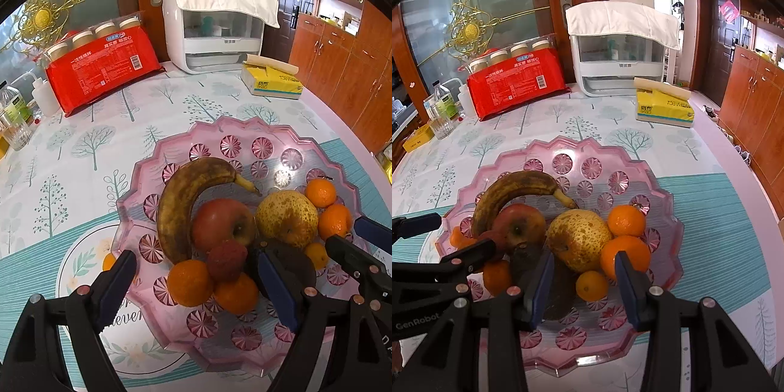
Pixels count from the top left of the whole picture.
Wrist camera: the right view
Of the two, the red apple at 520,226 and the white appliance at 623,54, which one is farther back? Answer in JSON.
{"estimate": "white appliance"}

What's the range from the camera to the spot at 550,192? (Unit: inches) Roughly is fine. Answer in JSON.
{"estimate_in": 9}

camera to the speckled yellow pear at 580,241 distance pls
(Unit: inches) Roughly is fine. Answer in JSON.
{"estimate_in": 6}

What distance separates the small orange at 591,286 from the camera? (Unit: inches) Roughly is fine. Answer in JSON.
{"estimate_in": 6}

